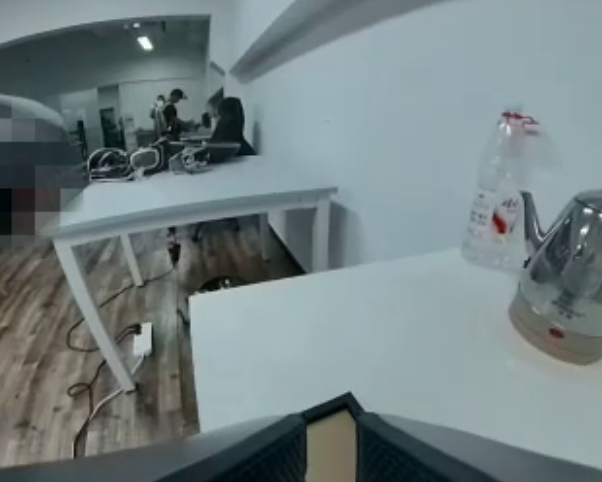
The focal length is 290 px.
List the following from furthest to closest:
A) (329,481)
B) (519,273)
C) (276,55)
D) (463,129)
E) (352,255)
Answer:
(276,55) → (352,255) → (463,129) → (519,273) → (329,481)

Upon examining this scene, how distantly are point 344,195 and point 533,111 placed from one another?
0.82 meters

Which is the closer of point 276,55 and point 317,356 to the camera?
point 317,356

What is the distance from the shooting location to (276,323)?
1.199ft

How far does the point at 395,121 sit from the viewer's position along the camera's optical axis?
834 millimetres

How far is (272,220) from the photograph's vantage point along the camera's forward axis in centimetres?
234.8

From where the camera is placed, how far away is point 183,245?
93.01 inches

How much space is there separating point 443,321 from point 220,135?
229.2cm

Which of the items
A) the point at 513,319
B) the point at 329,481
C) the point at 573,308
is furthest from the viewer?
the point at 513,319

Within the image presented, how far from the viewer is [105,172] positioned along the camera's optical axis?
132.1 centimetres

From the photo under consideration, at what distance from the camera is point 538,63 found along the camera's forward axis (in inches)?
15.51

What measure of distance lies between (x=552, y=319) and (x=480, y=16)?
24.83 inches

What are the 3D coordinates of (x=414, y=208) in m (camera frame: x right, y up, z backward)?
(0.322, 0.096, -0.798)

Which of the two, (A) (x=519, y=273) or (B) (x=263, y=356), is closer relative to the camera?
(B) (x=263, y=356)

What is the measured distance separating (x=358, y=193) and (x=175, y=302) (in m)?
1.23

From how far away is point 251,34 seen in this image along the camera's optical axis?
1.77 metres

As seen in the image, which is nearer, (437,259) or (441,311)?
(441,311)

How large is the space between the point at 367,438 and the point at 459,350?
285 mm

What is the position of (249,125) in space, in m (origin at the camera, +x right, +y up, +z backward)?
(-0.519, 1.143, -2.858)

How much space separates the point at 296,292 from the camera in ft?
1.42

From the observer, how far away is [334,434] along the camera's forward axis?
22.0 cm

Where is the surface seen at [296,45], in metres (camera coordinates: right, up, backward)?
(-0.051, 1.104, -1.534)

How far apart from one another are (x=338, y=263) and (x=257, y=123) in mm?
1743
